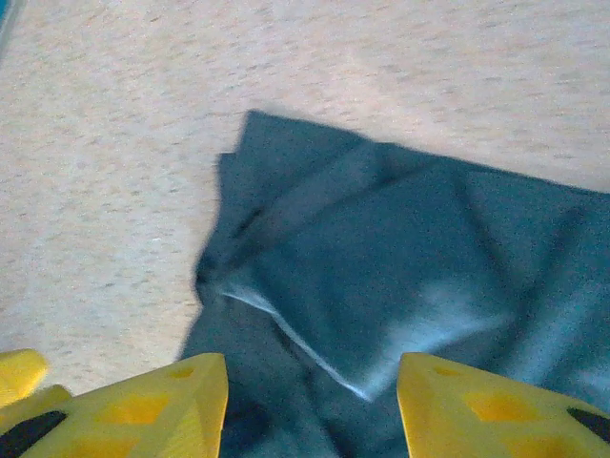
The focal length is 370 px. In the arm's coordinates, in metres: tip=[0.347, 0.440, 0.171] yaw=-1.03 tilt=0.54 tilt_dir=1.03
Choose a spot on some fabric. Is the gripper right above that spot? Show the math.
Fabric: pixel (356, 252)
Going straight down, the gripper lands at: (361, 307)
Gap right in the image ≈ -0.003 m
Gap up in the image ≈ 0.026 m
Image right, in the arm's axes = (cos(yaw), sin(yaw)) = (cos(-1.03), sin(-1.03)) = (0.515, -0.857)
Image up, in the arm's axes = (-sin(yaw), cos(yaw)) = (0.857, 0.515)
Move = gap right × image right + gap up × image up = -0.003 × (0.515, -0.857) + 0.026 × (0.857, 0.515) = (0.021, 0.016) m
New position = tip + move = (0.347, 0.440) + (0.021, 0.016) = (0.368, 0.456) m
Distance to move = √(0.021² + 0.016²) = 0.026 m
Lined up (within 0.02 m)? 0.026 ≥ 0.02, so no
